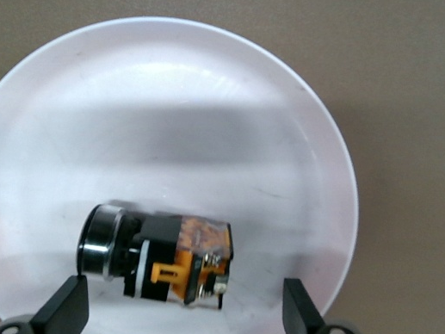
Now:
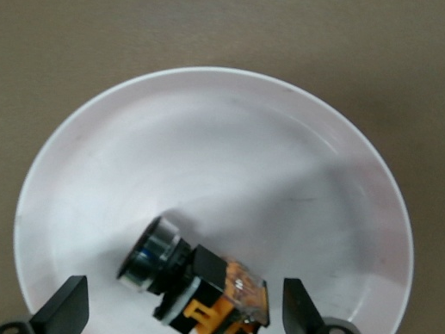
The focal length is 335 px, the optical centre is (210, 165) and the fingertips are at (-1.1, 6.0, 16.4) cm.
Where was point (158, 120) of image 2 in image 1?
[165, 70]
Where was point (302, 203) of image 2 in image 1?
[267, 197]
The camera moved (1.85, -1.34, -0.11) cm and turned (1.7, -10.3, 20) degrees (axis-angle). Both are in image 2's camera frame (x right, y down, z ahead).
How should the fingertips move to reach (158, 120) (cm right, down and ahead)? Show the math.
In image 1: (165, 70)
Lens distortion: small
With the camera's turn undone = (165, 70) rotated by (-1.7, 10.3, -20) degrees = (197, 92)
Disparity in x = 197 - 158 = 39 px
Pixels from centre = 197 - 210 = -13 px
Depth = (focal length * move right - pixels from centre * move ahead) / disparity = (335 * 1.85 - (-13) * (-0.11)) / 39 = (619.75 - 1.43) / 39 = 618.32 / 39 = 15.9 cm
Right of the camera = (x - centre x) * depth / focal length = (158 - 210) * 15.9 / 335 = -2.5 cm
Down from the camera = (y - centre y) * depth / focal length = (120 - 165) * 15.9 / 335 = -2.1 cm
From the fingertips = (right, down, depth) - fingertips = (-2.5, -2.1, 15.9) - (-1.1, 6.0, 16.4) = (-1.4, -8.1, -0.5) cm
Between the fingers? no
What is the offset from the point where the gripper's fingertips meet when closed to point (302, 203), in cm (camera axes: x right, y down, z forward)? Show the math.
In image 1: (267, 197)
Lens distortion: small
With the camera's turn undone = (267, 197) rotated by (-1.7, 10.3, -20) degrees = (341, 175)
Disparity in x = 341 - 302 = 39 px
Pixels from centre = 341 - 210 = 131 px
Depth = (focal length * move right - pixels from centre * move ahead) / disparity = (335 * 1.85 - 131 * (-0.11)) / 39 = (619.75 - (-14.41)) / 39 = 634.16 / 39 = 16.3 cm
Right of the camera = (x - centre x) * depth / focal length = (302 - 210) * 16.3 / 335 = 4.5 cm
Down from the camera = (y - centre y) * depth / focal length = (203 - 165) * 16.3 / 335 = 1.8 cm
From the fingertips = (right, down, depth) - fingertips = (4.5, 1.8, 16.3) - (-1.1, 6.0, 16.4) = (5.6, -4.2, -0.1) cm
Between the fingers? no
